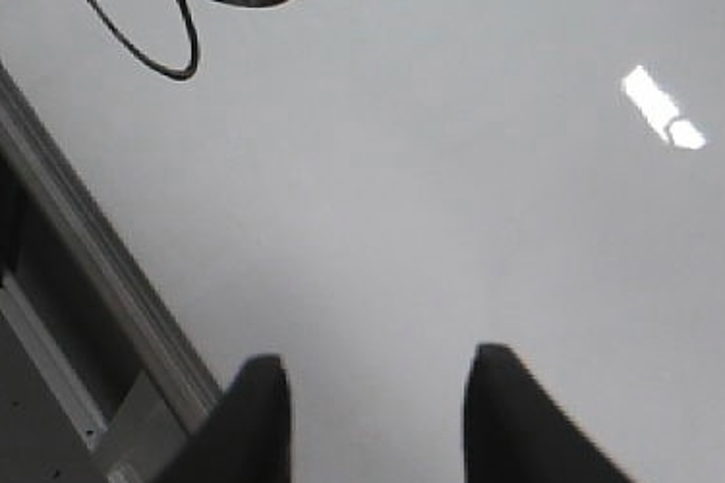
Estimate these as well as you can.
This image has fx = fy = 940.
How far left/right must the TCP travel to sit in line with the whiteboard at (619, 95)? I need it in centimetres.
right 7 cm

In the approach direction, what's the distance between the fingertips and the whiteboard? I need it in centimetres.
~16 cm

